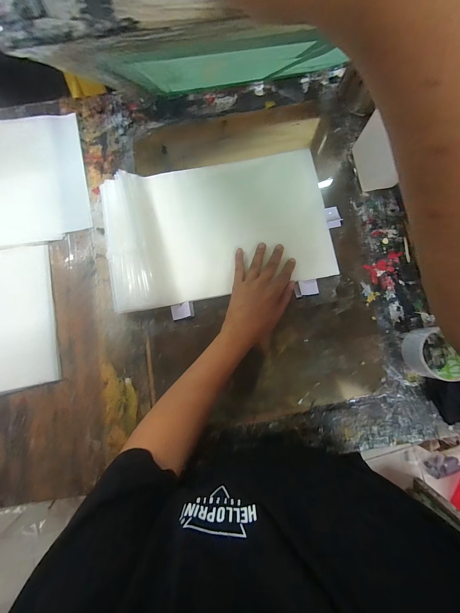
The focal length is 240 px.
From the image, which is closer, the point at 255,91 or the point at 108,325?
the point at 108,325

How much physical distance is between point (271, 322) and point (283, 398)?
9.48 inches

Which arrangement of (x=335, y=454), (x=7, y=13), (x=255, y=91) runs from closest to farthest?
1. (x=7, y=13)
2. (x=335, y=454)
3. (x=255, y=91)

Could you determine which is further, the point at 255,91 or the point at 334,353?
the point at 255,91

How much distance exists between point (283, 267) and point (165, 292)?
0.21 m

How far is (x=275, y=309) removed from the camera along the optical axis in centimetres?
39.7

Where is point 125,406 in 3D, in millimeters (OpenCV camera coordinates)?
(-180, 172, 418)

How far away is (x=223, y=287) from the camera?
442 mm

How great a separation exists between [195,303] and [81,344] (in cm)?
21.5

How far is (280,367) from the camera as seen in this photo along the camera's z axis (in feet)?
1.98

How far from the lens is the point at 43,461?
1.338 ft

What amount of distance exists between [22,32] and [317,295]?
0.43 m

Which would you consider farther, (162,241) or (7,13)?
(162,241)

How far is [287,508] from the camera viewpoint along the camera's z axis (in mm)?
370

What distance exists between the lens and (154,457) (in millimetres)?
300

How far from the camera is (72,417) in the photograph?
42.0cm

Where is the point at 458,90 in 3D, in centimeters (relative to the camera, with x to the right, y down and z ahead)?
(9.2, -8.7, 9.8)

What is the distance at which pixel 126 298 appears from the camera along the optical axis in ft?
1.32

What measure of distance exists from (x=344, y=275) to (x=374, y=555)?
1.327 feet

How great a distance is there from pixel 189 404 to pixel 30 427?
30.2 cm

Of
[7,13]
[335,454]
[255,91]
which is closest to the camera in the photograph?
[7,13]

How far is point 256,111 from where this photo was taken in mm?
495

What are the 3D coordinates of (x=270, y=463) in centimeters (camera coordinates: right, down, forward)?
(6.7, 25.6, 39.8)
